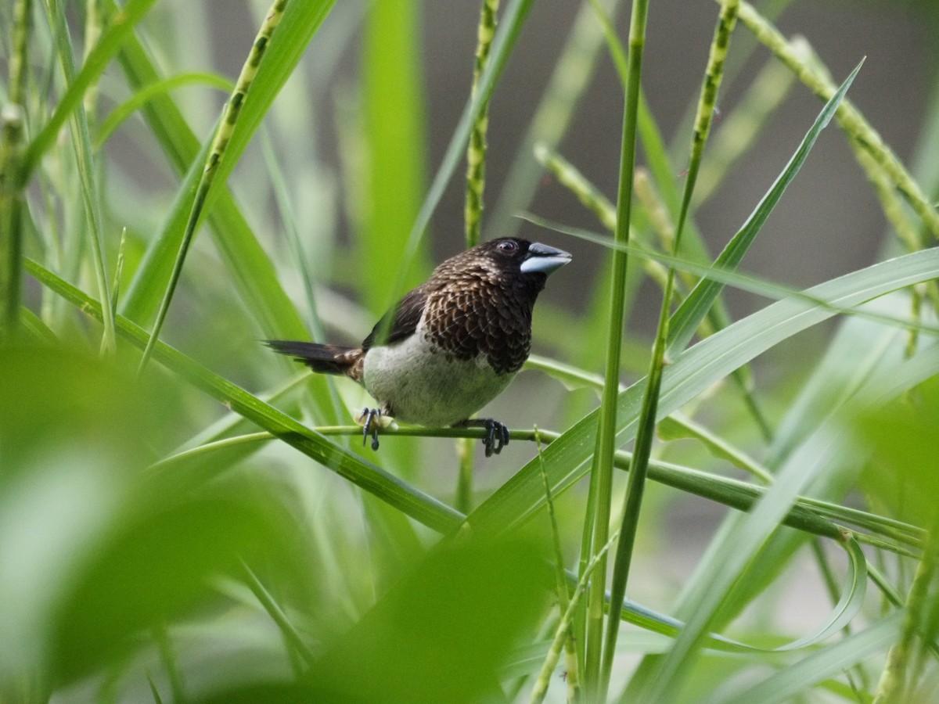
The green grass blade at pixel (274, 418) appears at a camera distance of 16 in.
